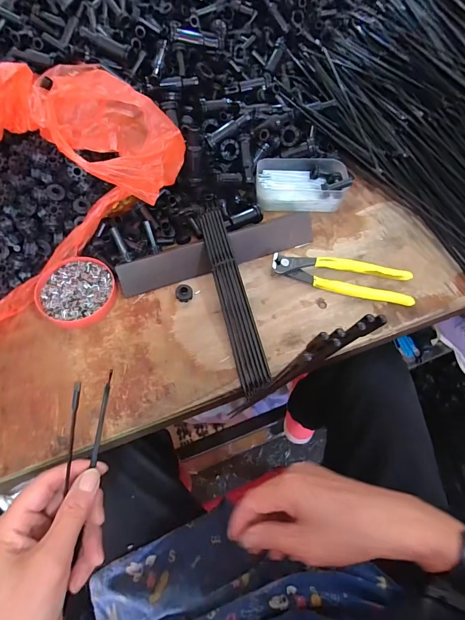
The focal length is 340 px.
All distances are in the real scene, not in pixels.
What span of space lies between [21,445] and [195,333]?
7.48 inches

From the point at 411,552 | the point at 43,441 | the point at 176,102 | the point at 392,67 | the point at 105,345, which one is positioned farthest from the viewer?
the point at 392,67

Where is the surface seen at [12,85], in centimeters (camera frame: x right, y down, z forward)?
(-21.6, -22.0, 33.0)

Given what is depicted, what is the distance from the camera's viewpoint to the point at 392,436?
430 mm

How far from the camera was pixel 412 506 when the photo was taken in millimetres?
253

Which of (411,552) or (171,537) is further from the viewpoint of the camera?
(171,537)

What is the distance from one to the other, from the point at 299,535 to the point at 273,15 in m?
0.72

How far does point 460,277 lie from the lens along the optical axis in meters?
0.43

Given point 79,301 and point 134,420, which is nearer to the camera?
point 134,420

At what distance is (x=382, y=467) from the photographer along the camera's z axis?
0.42m

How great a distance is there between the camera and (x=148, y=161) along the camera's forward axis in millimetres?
321

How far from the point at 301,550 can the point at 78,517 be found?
16.7 centimetres

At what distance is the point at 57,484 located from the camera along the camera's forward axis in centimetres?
26.1

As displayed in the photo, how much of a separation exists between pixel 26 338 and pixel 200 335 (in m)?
0.18

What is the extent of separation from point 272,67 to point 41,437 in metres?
0.56

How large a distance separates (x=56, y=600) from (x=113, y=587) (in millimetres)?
171

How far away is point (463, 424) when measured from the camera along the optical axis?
0.90m

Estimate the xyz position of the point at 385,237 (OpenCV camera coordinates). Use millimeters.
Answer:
(204, -97, 449)

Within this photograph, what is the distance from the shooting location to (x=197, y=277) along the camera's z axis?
1.324ft

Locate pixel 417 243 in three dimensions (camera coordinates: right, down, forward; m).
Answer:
(0.247, -0.089, 0.451)

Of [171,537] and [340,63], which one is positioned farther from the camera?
[340,63]

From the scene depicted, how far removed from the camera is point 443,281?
1.387 ft

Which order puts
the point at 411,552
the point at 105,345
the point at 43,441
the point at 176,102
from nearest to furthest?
the point at 411,552, the point at 43,441, the point at 105,345, the point at 176,102
